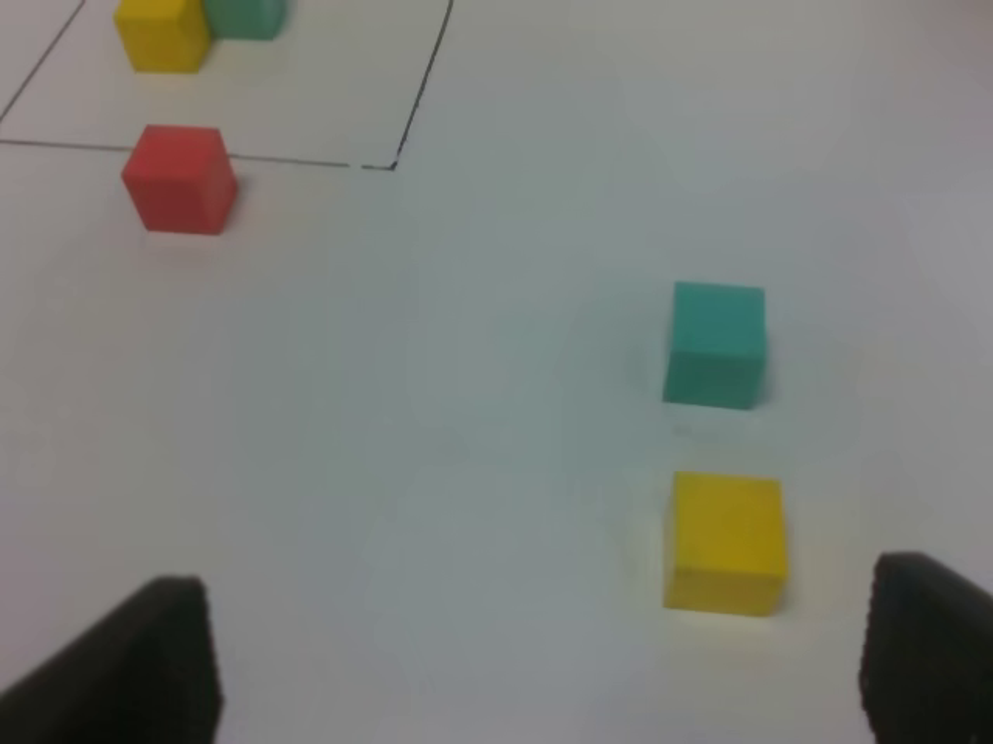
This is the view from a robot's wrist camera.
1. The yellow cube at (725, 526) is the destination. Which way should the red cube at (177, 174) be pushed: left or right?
right
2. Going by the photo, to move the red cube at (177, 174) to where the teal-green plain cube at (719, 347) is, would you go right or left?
right
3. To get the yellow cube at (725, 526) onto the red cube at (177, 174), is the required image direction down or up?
up
